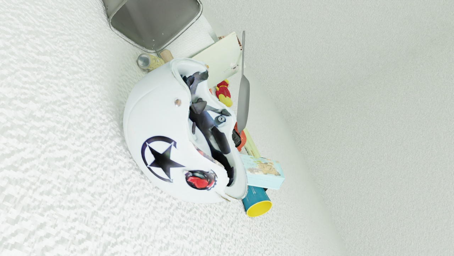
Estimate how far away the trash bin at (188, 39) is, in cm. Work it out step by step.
Edges: (173, 57), (209, 23)
True size ≈ 14.8 cm
Size in pixels = √((209 - 173)² + (57 - 23)²) = 50 px
Focal length ≈ 330 px
Distance from the camera = focal length × true size / size in pixels = 330 × 14.8 / 50 = 97.7 cm
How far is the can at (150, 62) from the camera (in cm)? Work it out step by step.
Edges: (138, 55), (163, 64)
True size ≈ 6.5 cm
Size in pixels = √((163 - 138)² + (64 - 55)²) = 27 px
Distance from the camera = focal length × true size / size in pixels = 330 × 6.5 / 27 = 79.4 cm
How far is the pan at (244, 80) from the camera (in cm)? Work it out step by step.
Edges: (244, 31), (238, 133)
True size ≈ 33.4 cm
Size in pixels = √((244 - 238)² + (133 - 31)²) = 102 px
Distance from the camera = focal length × true size / size in pixels = 330 × 33.4 / 102 = 108.1 cm
